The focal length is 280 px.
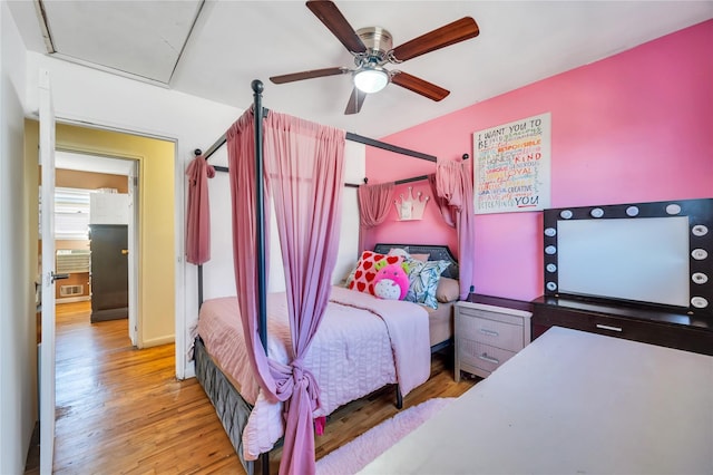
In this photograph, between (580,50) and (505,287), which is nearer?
(580,50)

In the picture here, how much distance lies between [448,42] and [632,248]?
186cm

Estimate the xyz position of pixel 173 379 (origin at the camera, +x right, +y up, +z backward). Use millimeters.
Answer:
(-1672, -1296, -2584)

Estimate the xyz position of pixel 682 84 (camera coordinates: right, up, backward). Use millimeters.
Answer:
(2089, 982, -1815)

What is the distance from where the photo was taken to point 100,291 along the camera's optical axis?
14.1 ft

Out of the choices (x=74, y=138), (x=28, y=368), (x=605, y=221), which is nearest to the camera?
(x=28, y=368)

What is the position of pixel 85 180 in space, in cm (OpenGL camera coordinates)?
(-508, 107, -530)

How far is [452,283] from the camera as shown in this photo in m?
2.67

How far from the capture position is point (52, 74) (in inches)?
81.4

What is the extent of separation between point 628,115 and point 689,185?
60 centimetres

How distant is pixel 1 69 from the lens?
4.35ft

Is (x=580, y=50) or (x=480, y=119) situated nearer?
(x=580, y=50)

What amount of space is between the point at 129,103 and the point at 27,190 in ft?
3.23

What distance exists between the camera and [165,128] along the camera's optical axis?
251cm

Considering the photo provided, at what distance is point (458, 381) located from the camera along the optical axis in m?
2.47

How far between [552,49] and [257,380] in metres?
2.84

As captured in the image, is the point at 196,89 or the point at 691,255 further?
the point at 196,89

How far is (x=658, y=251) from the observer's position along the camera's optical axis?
6.14ft

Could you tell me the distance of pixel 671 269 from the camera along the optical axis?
182cm

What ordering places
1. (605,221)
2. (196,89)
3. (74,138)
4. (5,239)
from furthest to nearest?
(74,138) > (196,89) > (605,221) > (5,239)

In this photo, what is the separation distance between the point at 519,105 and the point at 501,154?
43 centimetres

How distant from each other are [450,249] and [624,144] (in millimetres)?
1561

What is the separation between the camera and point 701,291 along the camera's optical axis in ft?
5.64
